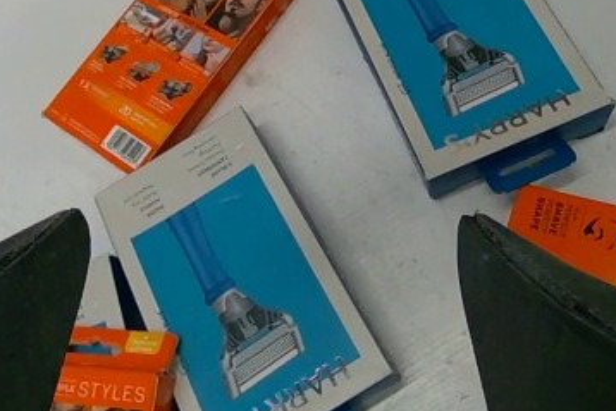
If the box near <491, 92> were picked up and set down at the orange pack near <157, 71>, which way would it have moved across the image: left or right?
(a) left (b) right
(a)
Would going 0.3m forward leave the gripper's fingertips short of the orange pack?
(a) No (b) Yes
(a)
